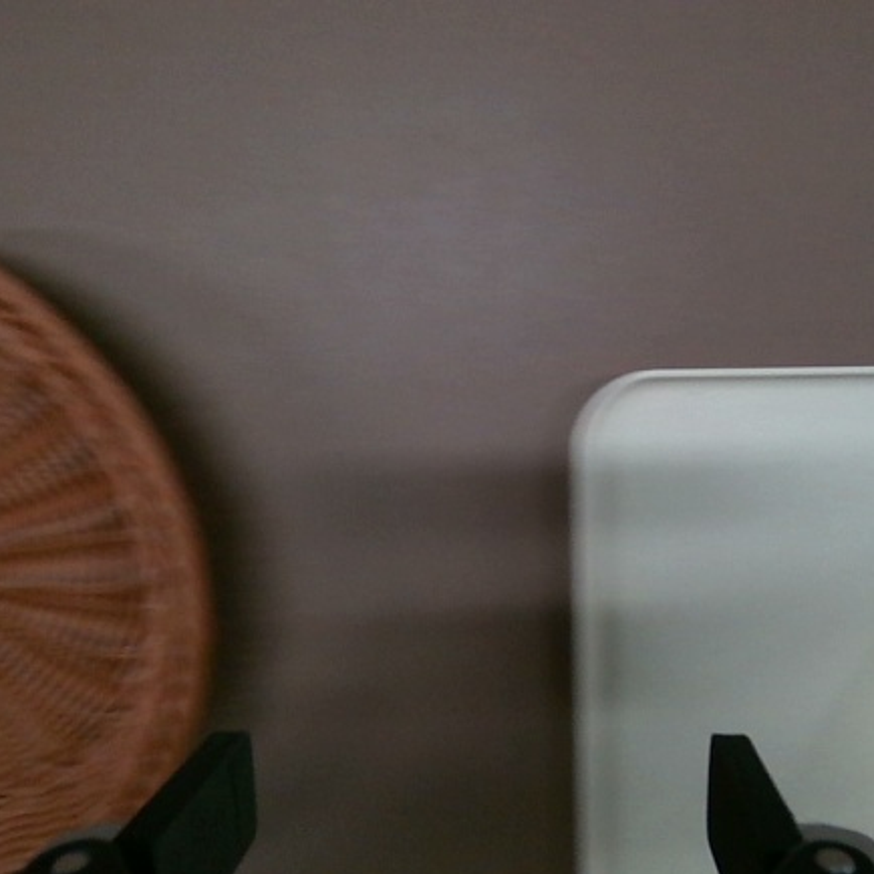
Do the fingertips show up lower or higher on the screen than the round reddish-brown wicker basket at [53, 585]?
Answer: The fingertips are lower in the photo.
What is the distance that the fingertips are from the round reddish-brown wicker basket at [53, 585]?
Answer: 25.9cm in a straight line.
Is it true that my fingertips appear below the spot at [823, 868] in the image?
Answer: No.
